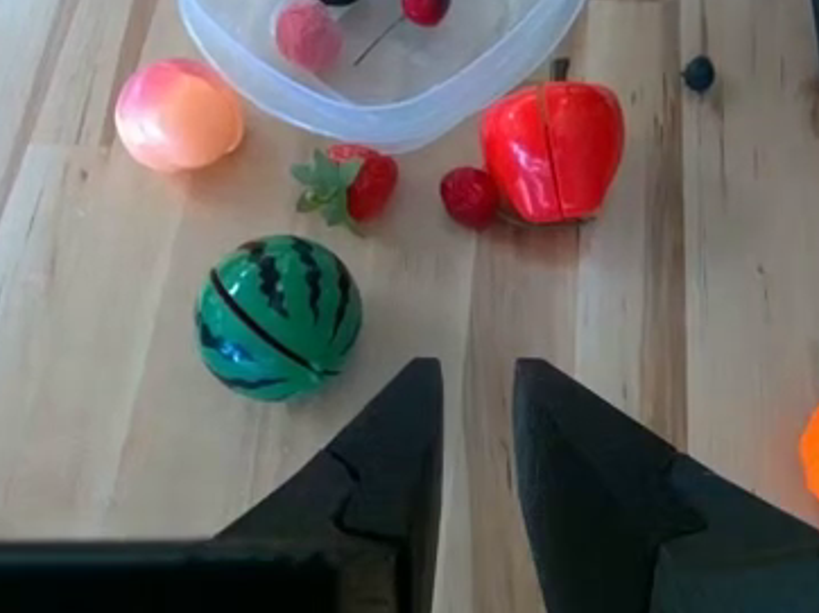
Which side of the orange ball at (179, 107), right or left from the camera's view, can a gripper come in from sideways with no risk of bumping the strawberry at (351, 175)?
Left
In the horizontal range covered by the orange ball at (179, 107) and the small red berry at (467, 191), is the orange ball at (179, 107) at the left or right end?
Left
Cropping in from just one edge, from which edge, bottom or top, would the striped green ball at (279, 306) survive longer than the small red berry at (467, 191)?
Top
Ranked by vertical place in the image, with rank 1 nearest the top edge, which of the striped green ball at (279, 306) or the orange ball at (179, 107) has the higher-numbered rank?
The striped green ball
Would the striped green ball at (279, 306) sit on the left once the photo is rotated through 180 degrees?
No
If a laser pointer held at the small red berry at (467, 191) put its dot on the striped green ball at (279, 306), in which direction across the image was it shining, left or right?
Left
